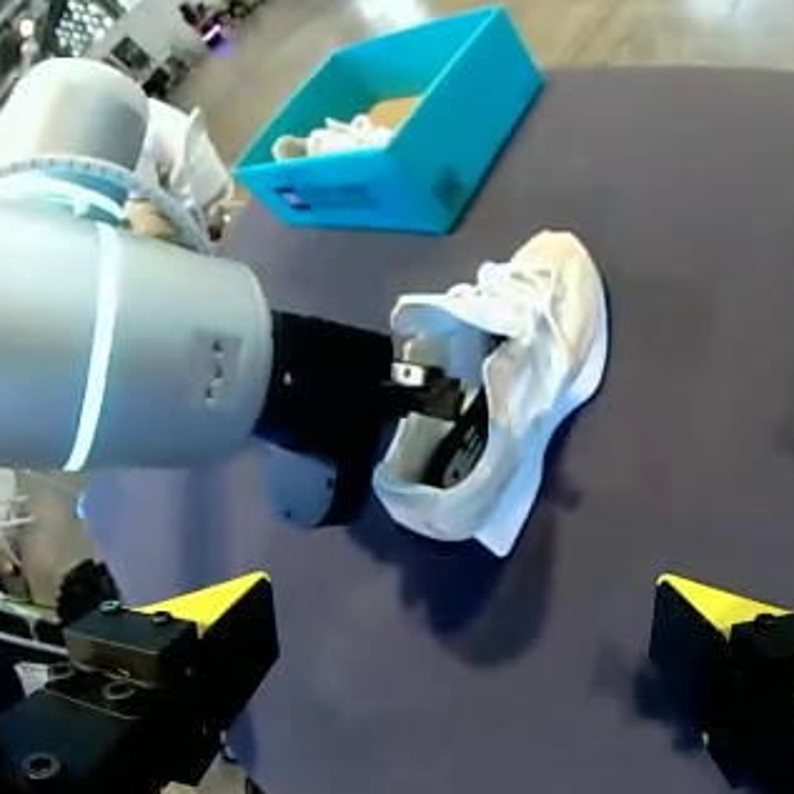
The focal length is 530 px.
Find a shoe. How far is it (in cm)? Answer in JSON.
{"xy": [522, 334], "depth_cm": 36.6}
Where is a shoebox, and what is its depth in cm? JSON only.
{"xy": [457, 78], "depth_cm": 53.7}
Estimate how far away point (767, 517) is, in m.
0.32
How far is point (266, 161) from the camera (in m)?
0.74
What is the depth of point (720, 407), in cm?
37.1
